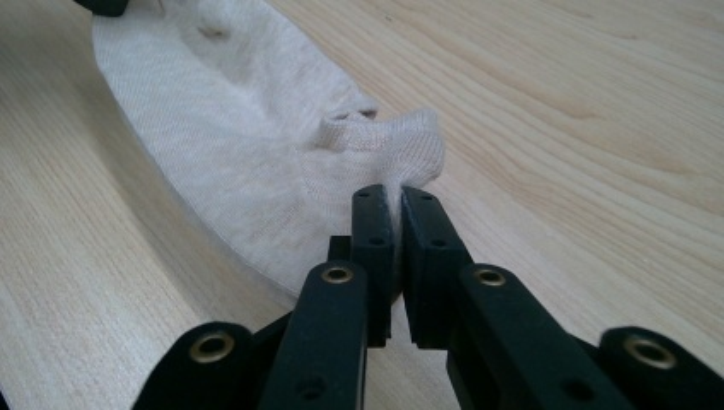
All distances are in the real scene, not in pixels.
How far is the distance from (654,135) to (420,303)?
0.641 feet

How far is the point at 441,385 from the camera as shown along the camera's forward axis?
12.2 centimetres

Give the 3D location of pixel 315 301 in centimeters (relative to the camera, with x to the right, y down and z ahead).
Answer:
(-0.8, 1.7, 6.4)

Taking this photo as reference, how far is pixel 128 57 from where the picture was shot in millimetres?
159

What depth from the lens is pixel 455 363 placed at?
7.5 cm

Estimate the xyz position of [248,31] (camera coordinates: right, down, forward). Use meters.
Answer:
(-0.045, -0.069, 0.147)

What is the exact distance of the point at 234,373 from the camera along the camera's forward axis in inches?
2.11

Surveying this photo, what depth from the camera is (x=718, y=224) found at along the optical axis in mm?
166

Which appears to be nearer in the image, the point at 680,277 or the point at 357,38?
the point at 680,277

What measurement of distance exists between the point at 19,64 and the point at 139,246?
137mm

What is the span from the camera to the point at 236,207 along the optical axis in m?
0.110

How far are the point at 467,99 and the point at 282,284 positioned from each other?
149mm

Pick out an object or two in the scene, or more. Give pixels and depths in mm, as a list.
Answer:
- sock [256,146]: 129 mm

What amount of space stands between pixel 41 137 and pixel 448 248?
19.0 centimetres

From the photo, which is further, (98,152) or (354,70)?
(354,70)

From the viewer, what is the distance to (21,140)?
0.164 m

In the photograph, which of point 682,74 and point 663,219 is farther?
point 682,74

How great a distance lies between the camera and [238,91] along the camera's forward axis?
14.9cm
